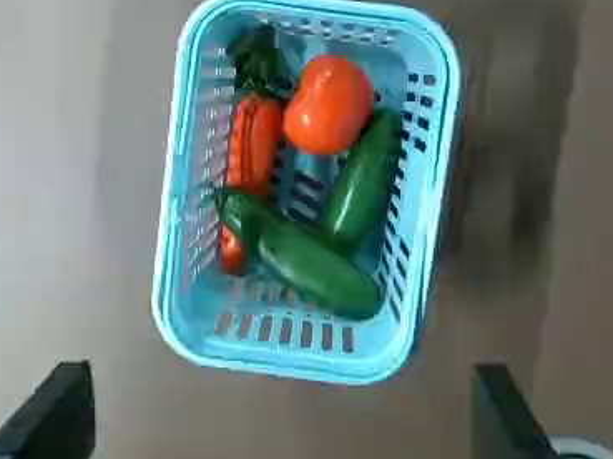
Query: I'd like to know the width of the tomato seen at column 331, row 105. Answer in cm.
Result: 6.5cm.
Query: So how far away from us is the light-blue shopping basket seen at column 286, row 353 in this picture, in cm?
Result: 47.7cm.
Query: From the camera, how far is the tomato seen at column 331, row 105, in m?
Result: 0.526m.
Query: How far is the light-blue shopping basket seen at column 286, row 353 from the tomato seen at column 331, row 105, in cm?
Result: 19.6cm.
